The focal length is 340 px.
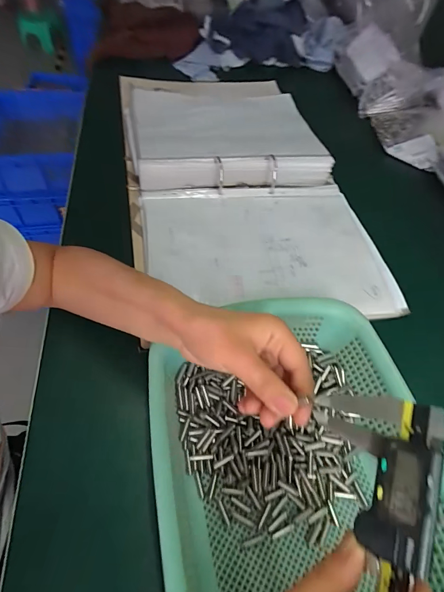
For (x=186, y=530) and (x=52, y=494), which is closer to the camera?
(x=186, y=530)

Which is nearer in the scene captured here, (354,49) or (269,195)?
(269,195)

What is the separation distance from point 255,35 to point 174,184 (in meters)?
0.585

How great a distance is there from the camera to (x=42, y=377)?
38.4 centimetres

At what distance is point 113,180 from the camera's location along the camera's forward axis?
40.78 inches

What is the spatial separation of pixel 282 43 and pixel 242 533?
3.296 feet

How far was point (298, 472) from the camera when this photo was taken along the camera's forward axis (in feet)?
1.031

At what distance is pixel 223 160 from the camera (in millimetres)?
519

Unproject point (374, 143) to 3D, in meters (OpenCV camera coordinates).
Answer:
(0.318, -0.318, 0.720)

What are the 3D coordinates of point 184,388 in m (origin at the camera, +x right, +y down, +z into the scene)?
(-0.037, 0.091, 0.341)

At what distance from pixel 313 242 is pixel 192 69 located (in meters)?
0.630

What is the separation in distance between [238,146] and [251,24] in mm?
497

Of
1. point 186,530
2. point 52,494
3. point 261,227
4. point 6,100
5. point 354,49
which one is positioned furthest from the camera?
point 6,100

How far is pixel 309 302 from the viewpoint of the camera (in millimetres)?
355

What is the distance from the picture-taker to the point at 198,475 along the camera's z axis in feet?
1.018

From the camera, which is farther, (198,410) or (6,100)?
(6,100)

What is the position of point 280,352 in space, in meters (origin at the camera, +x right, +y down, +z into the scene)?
(0.043, 0.041, 0.253)

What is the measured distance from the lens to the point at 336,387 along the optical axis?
1.191 ft

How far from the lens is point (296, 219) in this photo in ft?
1.640

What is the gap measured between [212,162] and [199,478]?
1.372 ft

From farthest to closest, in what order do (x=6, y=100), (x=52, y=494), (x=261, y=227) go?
(x=6, y=100)
(x=261, y=227)
(x=52, y=494)

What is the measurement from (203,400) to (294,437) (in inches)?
3.68

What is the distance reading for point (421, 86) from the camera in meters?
0.711
